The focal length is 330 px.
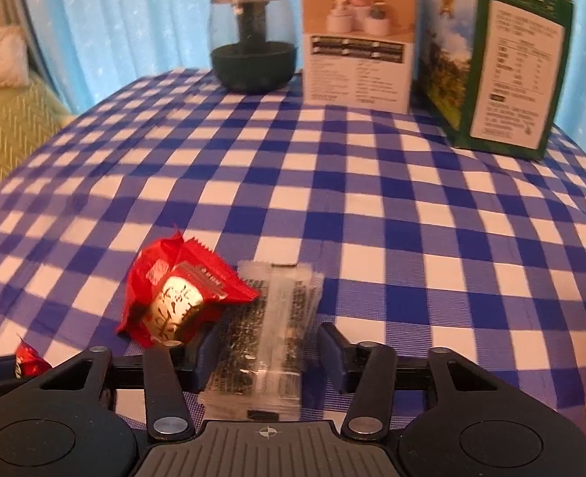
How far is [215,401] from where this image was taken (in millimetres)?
135

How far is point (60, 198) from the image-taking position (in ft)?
0.876

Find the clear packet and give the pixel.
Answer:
(268,333)

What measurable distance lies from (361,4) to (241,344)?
365 millimetres

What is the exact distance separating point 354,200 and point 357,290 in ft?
0.273

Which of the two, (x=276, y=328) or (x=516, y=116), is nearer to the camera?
(x=276, y=328)

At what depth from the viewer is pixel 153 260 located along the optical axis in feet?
0.551

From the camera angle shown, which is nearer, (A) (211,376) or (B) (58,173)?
(A) (211,376)

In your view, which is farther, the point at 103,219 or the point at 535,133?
the point at 535,133

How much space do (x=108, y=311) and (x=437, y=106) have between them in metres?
0.399

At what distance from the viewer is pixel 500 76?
0.256 m

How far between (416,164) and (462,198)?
0.187 feet

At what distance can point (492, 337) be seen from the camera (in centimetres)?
16.6

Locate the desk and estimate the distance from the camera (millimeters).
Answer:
(356,217), 238 millimeters

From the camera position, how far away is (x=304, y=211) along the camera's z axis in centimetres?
24.3

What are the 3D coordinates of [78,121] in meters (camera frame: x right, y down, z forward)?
(-0.328, -0.186, 0.415)

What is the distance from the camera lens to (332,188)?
26.2 centimetres

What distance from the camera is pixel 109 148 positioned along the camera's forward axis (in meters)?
0.331

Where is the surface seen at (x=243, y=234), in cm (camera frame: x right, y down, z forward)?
(-3.4, -0.3, 22.8)
